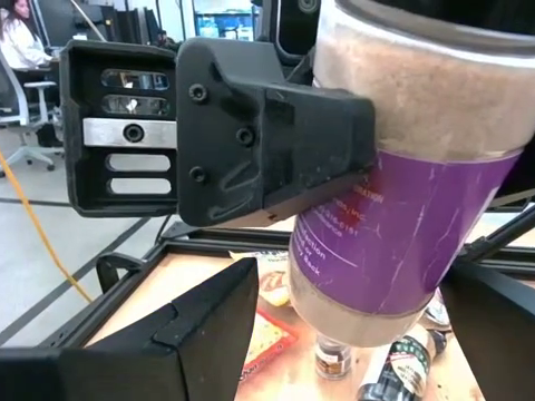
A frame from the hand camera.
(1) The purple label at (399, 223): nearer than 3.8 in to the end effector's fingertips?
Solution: Yes
